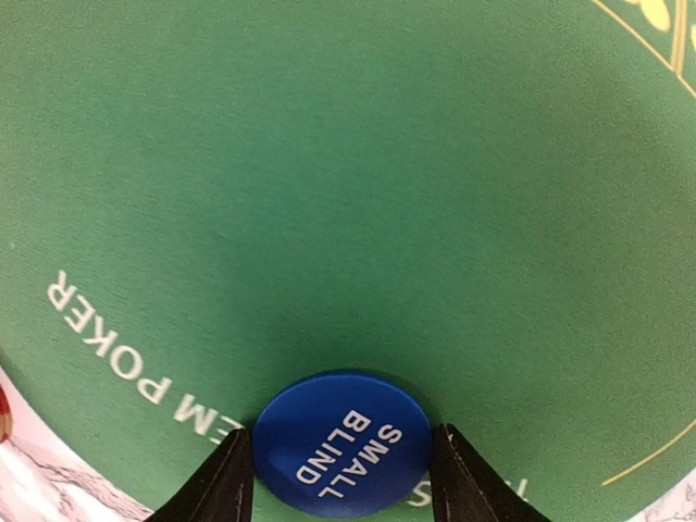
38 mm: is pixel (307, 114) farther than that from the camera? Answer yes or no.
Yes.

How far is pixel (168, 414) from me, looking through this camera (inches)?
4

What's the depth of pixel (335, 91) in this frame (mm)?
84

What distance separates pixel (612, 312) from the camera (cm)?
9

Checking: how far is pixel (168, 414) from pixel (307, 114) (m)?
0.09

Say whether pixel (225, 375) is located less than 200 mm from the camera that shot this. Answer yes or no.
Yes.

